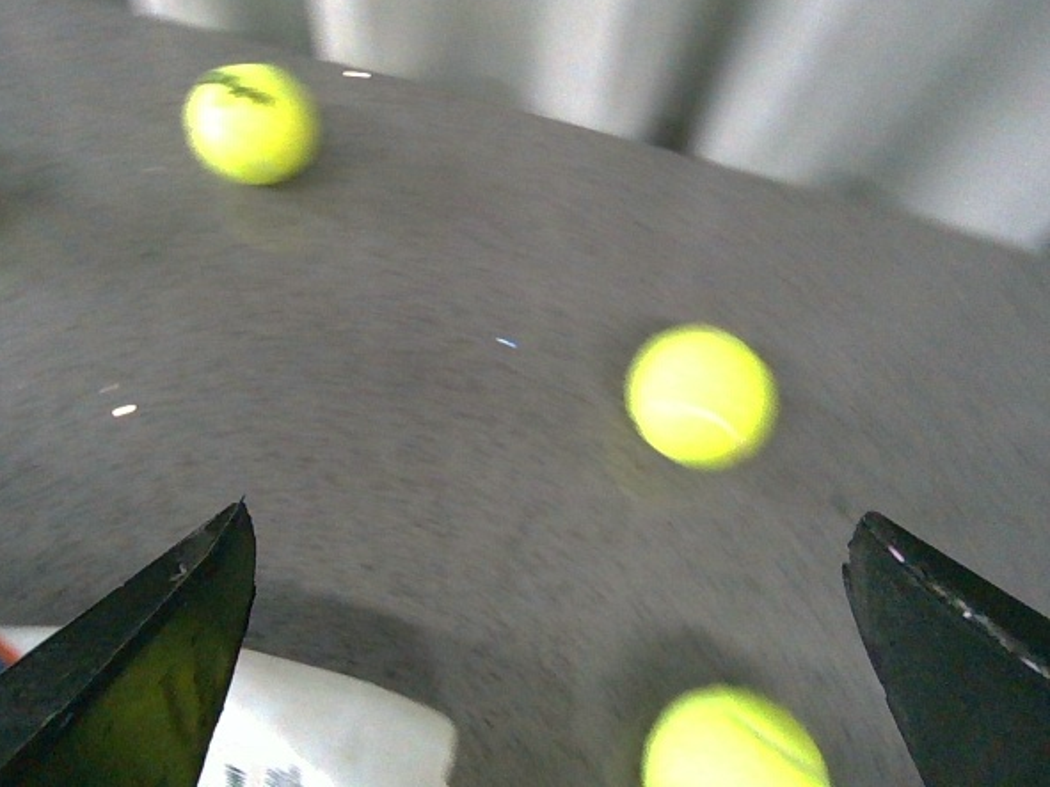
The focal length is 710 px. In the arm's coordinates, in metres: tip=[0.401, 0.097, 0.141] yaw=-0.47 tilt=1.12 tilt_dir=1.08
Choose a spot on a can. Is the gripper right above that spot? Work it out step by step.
Can: pixel (331, 734)
Where the gripper would land: (474, 735)
Gap right in the picture ≈ -0.051 m
Gap up in the picture ≈ -0.008 m
Picture right, in the arm's axes = (cos(yaw), sin(yaw)) = (cos(-0.47), sin(-0.47)) = (0.892, -0.453)
Picture up, in the arm's axes = (-sin(yaw), cos(yaw)) = (0.453, 0.892)
Move = gap right × picture right + gap up × picture up = -0.051 × (0.892, -0.453) + (-0.008) × (0.453, 0.892) = (-0.049, 0.016) m
Target = tip + move = (0.401, 0.097) + (-0.049, 0.016) = (0.352, 0.113) m
Distance to move = √((-0.049)² + 0.016²) = 0.052 m
Lined up (within 0.02 m)? 0.052 ≥ 0.02, so no
